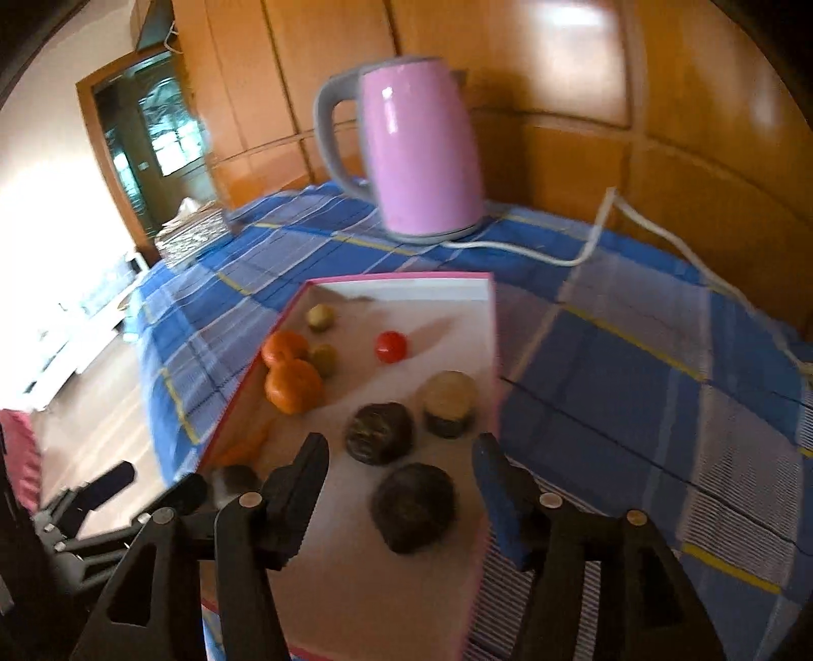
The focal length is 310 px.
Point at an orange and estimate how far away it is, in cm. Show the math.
Position in the image: (294, 389)
Edge pixels: (290, 360), (298, 413)
Size in the image = sqrt((298 - 290)^2 + (413 - 360)^2) = 54 px
Real size ≈ 3.9 cm
Depth = focal length * real size / size in the image = 310 * 3.9 / 54 = 22.4 cm
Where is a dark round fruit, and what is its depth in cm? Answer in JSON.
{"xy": [413, 503], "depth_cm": 14.3}
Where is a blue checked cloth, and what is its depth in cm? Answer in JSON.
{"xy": [648, 395], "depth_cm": 18.8}
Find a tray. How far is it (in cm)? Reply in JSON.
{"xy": [354, 600], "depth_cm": 13.2}
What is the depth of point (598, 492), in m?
0.153
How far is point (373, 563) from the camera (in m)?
0.147
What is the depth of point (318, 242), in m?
0.453
